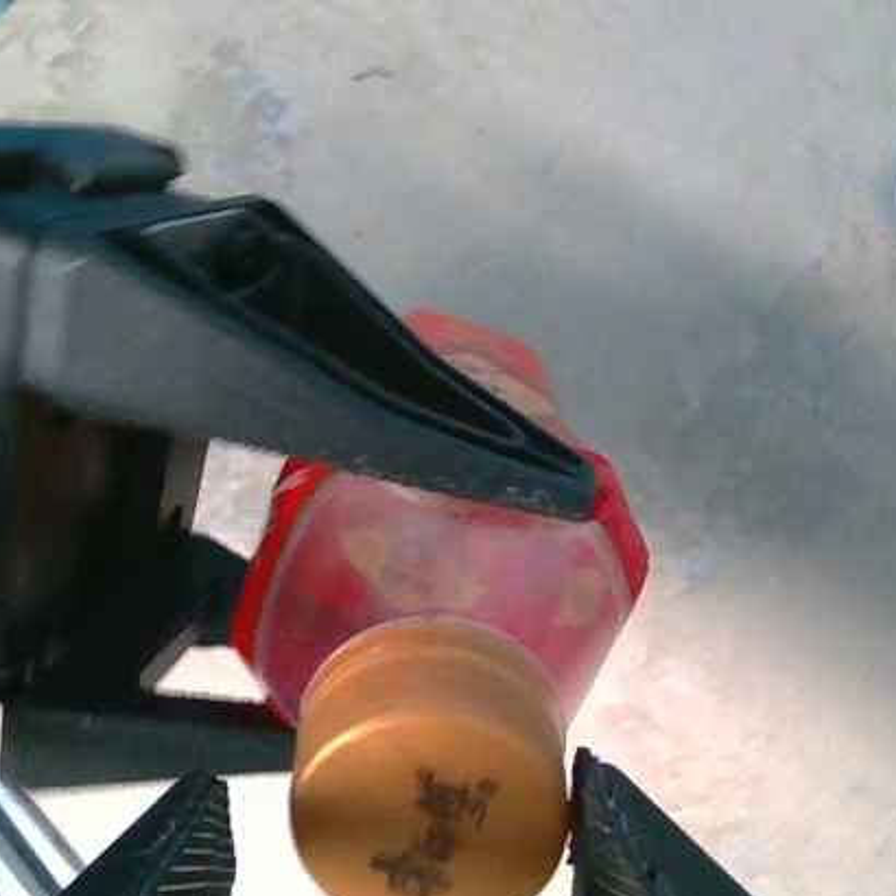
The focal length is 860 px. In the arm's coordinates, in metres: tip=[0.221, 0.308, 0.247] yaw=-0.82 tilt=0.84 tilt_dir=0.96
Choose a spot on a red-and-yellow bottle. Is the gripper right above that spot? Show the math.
Red-and-yellow bottle: pixel (418, 558)
Where the gripper would land: (398, 811)
Error right in the picture ≈ 0.000 m
Error up in the picture ≈ 0.033 m
Picture right, in the arm's axes = (cos(yaw), sin(yaw)) = (cos(-0.82), sin(-0.82)) = (0.682, -0.731)
Picture up, in the arm's axes = (-sin(yaw), cos(yaw)) = (0.731, 0.682)
Move = error right * picture right + error up * picture up = 0.000 * (0.682, -0.731) + 0.033 * (0.731, 0.682) = (0.024, 0.023) m
Target = tip + move = (0.221, 0.308) + (0.024, 0.023) = (0.245, 0.331) m
Length of the move = sqrt(0.024^2 + 0.023^2) = 0.033 m
Lined up (within 0.02 m)? 0.033 >= 0.02, so no
